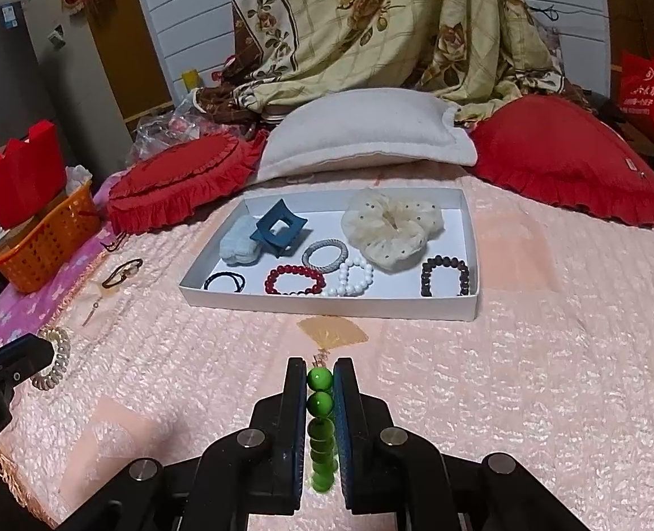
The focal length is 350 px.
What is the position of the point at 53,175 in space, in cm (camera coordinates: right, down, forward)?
(-59.5, -20.8, 57.4)

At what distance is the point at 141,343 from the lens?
380 millimetres

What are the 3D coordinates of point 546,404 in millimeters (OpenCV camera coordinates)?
(183, 111, 230)

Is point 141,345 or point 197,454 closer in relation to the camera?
point 197,454

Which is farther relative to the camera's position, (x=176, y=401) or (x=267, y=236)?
(x=267, y=236)

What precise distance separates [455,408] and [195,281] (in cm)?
34.2

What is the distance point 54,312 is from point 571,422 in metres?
0.731

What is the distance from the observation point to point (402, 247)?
1.245 ft

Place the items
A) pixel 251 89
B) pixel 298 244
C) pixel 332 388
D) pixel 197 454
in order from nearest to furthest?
pixel 332 388 < pixel 197 454 < pixel 298 244 < pixel 251 89

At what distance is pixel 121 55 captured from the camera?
1.174 meters

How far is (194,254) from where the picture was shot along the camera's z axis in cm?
50.0

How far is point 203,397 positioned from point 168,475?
0.268m

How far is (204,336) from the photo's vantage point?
14.54 inches

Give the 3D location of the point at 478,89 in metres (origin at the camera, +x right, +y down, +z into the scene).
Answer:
(0.470, -0.544, 0.903)

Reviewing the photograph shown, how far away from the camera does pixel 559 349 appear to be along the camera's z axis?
0.265m

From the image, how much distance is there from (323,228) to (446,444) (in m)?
0.333

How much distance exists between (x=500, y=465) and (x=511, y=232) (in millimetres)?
397

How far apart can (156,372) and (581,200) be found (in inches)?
23.76

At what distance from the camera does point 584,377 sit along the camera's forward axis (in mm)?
235

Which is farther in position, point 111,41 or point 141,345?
point 111,41

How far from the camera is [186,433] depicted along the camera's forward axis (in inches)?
10.81

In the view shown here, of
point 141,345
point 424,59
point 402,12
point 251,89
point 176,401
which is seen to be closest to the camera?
point 176,401

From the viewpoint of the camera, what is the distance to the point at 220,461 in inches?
2.63
